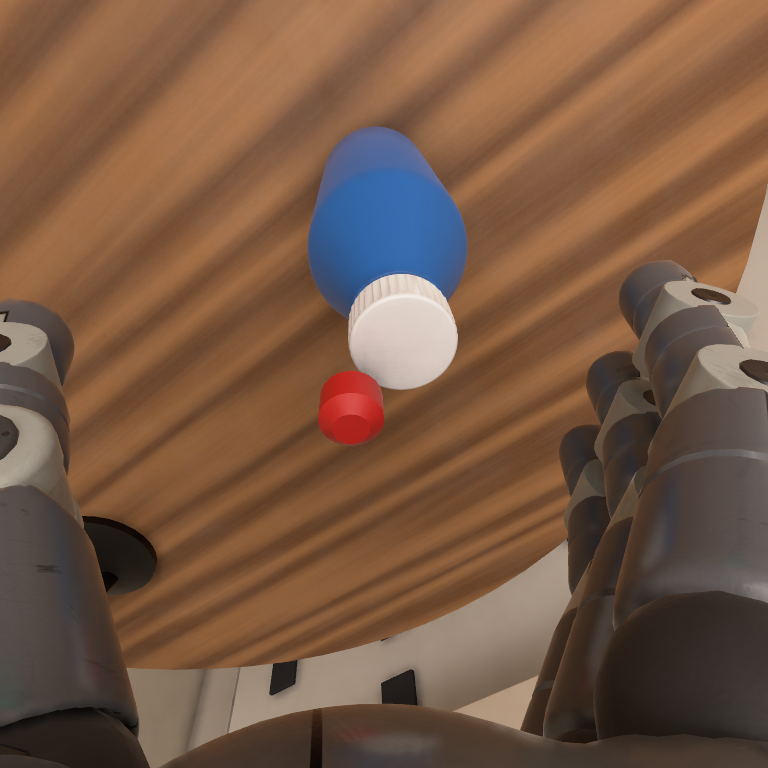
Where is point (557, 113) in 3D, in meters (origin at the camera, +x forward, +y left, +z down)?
(0.314, -0.108, -0.168)

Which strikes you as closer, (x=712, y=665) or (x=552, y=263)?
(x=712, y=665)

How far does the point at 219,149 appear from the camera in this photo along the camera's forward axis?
1.033ft

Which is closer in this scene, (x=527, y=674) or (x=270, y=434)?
(x=270, y=434)

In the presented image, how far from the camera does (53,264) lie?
34.9 cm

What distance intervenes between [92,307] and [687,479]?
1.306 ft

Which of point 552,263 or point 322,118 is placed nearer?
point 322,118

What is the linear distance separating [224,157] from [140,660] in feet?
1.97

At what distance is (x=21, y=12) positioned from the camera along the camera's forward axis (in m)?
0.27

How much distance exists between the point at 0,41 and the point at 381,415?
323 millimetres

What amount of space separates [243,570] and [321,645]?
6.55 inches

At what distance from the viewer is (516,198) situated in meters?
0.34

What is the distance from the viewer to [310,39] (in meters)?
0.29

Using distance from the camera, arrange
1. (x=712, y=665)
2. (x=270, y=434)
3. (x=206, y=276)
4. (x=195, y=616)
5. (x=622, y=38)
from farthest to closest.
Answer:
1. (x=195, y=616)
2. (x=270, y=434)
3. (x=206, y=276)
4. (x=622, y=38)
5. (x=712, y=665)

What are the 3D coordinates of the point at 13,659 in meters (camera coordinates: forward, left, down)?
(0.061, 0.045, 0.033)

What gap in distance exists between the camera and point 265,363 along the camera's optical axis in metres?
0.40

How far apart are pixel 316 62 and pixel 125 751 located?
327mm

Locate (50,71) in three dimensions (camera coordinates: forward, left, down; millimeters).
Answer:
(288, 190, -178)

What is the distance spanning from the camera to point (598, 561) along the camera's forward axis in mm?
98

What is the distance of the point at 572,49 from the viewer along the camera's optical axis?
0.970 ft

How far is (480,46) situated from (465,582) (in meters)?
0.50

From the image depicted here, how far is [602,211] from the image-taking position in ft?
1.14

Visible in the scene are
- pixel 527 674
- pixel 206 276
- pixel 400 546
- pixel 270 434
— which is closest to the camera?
pixel 206 276
